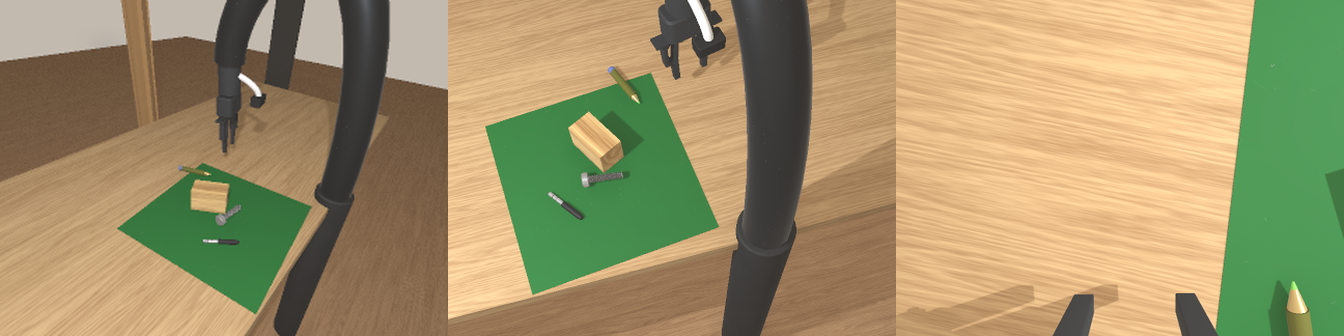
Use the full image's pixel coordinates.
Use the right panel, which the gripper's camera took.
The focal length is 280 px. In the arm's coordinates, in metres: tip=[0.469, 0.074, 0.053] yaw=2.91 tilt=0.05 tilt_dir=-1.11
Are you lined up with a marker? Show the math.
Marker: at (1299, 323)
Going straight down, the gripper lands at: (1136, 272)
Error right in the picture ≈ 0.096 m
Error up in the picture ≈ -0.027 m
Picture right, in the arm's axes = (cos(yaw), sin(yaw)) = (cos(2.91), sin(2.91)) = (-0.973, 0.230)
Picture up, in the arm's axes = (-sin(yaw), cos(yaw)) = (-0.230, -0.973)
Move = error right * picture right + error up * picture up = 0.096 * (-0.973, 0.230) + (-0.027) * (-0.230, -0.973) = (-0.087, 0.048) m
New position = tip + move = (0.469, 0.074) + (-0.087, 0.048) = (0.382, 0.122) m
Length of the move = sqrt((-0.087)^2 + 0.048^2) = 0.099 m
Lined up (within 0.02 m)? 0.099 >= 0.02, so no
